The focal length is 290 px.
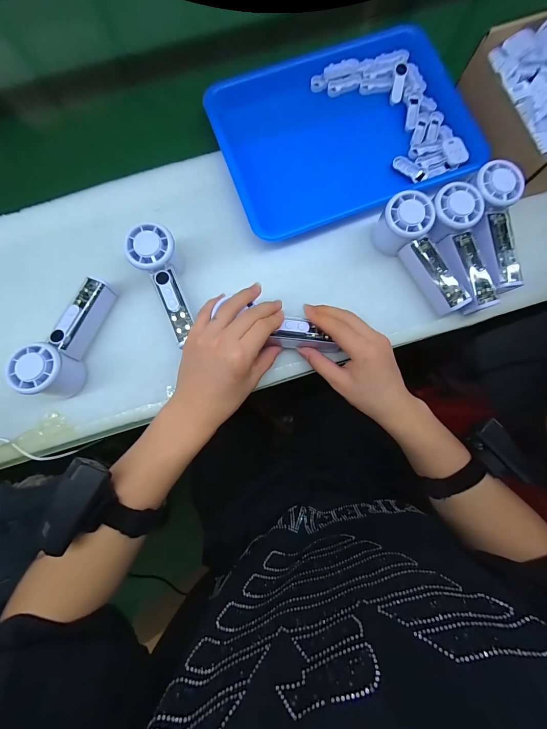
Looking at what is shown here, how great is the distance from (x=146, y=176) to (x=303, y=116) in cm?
25.1

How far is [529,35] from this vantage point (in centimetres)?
37.0

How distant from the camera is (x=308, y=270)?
1.304 ft

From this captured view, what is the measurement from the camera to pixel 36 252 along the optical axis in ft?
1.504

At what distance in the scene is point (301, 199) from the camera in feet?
1.362

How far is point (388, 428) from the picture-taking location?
1.100ft

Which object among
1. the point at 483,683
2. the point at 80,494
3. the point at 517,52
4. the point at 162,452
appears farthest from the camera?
the point at 517,52

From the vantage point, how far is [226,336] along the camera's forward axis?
286mm

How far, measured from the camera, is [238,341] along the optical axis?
28.6 centimetres

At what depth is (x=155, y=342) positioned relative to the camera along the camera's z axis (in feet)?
1.312

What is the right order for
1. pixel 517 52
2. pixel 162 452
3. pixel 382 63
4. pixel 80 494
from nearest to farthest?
pixel 80 494 < pixel 162 452 < pixel 517 52 < pixel 382 63

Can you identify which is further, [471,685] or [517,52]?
[517,52]

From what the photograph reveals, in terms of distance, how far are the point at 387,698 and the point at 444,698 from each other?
5.8 cm

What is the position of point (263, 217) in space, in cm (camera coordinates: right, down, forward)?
(-1.3, -20.0, 39.1)

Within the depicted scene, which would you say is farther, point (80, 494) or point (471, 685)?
point (471, 685)

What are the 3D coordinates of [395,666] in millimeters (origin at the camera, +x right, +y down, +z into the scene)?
(139, 345, 345)

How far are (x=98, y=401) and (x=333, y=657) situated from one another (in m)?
0.346

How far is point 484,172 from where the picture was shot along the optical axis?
352mm

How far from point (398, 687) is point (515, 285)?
0.481 metres

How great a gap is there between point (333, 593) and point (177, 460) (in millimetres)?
178

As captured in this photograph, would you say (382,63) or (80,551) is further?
(382,63)

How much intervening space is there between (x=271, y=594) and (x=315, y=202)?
46.7cm

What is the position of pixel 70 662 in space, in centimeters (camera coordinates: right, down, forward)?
(-16.0, 23.4, 23.3)
